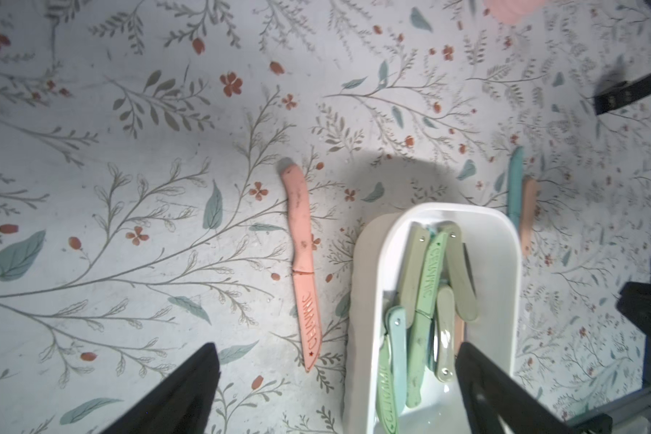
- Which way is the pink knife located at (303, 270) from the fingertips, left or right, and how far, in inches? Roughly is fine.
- Left: 1 in
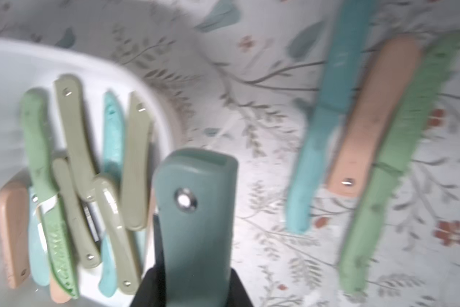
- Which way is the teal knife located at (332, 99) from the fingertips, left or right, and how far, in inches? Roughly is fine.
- Right: 4 in
